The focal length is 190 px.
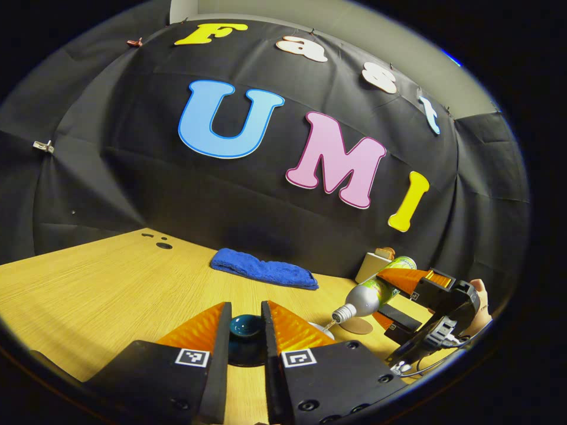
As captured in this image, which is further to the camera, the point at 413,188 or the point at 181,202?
the point at 413,188

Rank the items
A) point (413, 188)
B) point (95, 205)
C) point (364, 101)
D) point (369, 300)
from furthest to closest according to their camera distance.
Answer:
point (413, 188), point (364, 101), point (95, 205), point (369, 300)

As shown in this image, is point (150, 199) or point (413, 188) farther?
point (413, 188)

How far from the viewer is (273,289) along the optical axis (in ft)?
1.622

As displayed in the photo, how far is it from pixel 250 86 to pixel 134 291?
797 millimetres

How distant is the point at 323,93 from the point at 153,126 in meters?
0.689

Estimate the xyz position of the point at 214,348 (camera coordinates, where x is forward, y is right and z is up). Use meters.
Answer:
(0.061, -0.028, -0.071)

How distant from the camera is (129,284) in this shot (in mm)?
237

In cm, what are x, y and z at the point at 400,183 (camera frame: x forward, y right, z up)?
(77.8, 56.6, 15.8)

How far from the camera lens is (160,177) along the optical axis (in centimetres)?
57.1

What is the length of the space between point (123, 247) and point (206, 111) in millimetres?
569

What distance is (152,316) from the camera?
192 mm

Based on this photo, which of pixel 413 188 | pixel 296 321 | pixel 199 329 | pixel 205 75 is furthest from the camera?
pixel 413 188

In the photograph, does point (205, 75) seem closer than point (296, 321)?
No

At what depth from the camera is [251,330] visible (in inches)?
4.04

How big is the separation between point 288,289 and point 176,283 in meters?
0.321

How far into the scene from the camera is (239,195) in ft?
2.143

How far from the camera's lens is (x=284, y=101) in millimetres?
612

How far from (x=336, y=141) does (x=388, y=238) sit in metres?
0.564

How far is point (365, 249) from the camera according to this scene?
0.817m

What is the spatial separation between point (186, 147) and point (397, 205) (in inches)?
36.86

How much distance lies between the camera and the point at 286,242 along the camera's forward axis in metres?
0.728

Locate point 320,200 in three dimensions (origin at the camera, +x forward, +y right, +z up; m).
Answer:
(0.718, 0.141, 0.049)
